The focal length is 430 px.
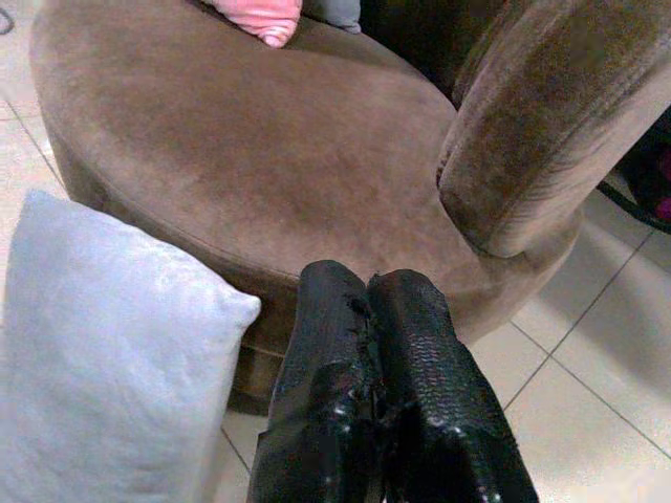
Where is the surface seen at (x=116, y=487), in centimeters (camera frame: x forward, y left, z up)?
(31.7, 16.4, -17.9)

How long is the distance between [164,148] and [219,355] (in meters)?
0.197

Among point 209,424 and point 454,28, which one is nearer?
point 209,424

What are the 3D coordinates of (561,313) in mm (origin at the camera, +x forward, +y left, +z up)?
(887, -471, -138)

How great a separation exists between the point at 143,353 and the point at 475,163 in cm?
30.3

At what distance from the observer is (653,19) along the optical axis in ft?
0.921

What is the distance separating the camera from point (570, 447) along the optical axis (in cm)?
68.1

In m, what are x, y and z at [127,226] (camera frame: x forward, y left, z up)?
(0.346, 0.170, 0.017)

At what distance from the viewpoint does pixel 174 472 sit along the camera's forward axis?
323mm

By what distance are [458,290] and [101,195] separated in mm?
349

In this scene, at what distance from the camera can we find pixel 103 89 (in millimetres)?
412

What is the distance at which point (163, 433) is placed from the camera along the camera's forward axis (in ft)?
0.988

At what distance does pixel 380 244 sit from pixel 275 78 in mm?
237

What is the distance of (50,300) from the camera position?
0.321 meters

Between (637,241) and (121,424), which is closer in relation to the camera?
(121,424)

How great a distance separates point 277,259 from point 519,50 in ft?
0.835

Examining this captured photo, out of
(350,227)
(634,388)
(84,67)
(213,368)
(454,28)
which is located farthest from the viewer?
(634,388)

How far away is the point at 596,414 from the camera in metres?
0.735

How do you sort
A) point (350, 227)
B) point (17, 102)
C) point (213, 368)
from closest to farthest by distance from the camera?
point (213, 368)
point (350, 227)
point (17, 102)

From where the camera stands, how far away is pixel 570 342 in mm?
837

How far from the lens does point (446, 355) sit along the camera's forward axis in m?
0.065

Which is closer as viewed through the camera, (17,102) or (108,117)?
(108,117)

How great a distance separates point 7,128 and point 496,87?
1.041 meters
